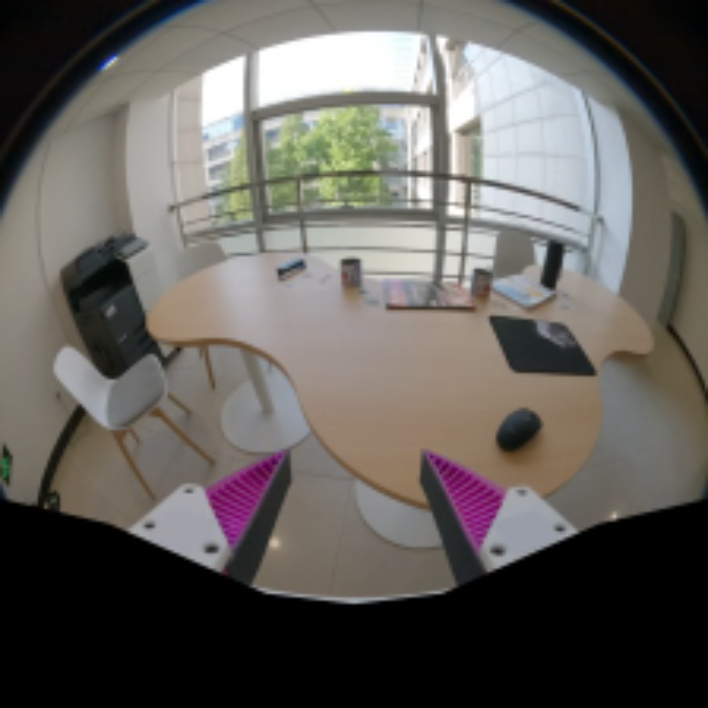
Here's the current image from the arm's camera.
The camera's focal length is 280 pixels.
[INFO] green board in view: No.
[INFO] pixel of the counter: (x=317, y=349)
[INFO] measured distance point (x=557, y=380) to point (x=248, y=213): 8.3 feet.
